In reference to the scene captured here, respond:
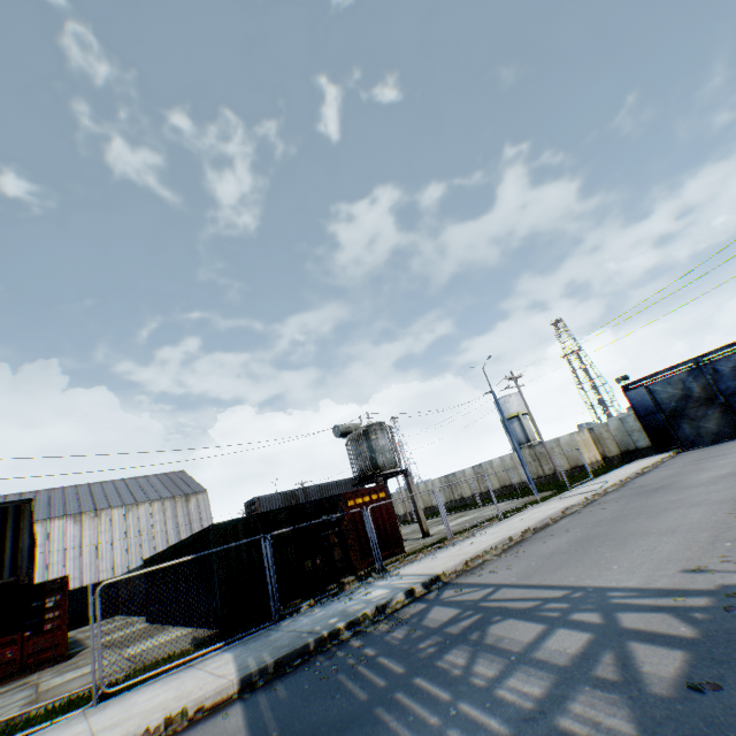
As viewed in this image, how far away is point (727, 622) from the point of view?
13.1ft

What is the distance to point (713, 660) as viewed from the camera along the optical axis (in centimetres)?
346

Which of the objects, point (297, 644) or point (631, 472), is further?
point (631, 472)

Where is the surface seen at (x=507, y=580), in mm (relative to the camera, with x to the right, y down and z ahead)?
(3064, 4653, 8070)

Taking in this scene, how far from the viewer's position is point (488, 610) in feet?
21.6

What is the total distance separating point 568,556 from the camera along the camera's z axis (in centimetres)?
854

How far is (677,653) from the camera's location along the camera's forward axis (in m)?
3.73

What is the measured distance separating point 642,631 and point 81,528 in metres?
56.0

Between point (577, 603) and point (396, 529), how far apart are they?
37.0 feet

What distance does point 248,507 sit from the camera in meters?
33.2

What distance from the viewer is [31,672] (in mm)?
13477

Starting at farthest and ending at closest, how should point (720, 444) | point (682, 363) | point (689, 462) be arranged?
point (682, 363) > point (720, 444) > point (689, 462)

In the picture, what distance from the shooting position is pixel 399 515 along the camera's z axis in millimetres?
47625

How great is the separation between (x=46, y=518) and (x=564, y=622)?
56.2 metres

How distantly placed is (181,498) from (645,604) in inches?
2239

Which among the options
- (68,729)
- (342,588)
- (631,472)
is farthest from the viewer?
(631,472)

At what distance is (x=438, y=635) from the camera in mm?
6102

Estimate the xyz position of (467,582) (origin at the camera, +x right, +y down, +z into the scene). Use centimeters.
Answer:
(240, 518, 888)

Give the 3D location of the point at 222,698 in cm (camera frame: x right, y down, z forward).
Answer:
(-241, 549, 611)

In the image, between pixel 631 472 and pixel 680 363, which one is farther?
pixel 680 363

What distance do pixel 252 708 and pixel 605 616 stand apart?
205 inches

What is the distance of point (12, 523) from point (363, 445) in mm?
15078
